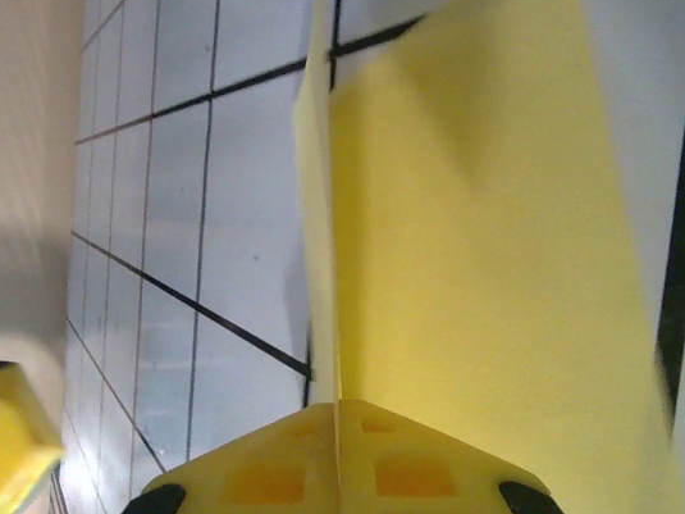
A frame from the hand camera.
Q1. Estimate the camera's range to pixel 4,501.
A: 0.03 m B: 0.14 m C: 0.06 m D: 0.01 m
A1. B

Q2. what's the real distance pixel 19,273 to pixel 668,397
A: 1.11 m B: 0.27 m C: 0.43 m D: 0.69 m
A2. D

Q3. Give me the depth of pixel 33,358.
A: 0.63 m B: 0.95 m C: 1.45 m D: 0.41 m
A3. A

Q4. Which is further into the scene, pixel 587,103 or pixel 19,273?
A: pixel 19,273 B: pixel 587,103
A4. A

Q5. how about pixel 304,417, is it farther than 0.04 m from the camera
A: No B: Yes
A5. B

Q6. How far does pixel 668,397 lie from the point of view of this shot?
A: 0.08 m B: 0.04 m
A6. A

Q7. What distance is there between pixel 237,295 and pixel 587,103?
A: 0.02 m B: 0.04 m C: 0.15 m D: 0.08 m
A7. C

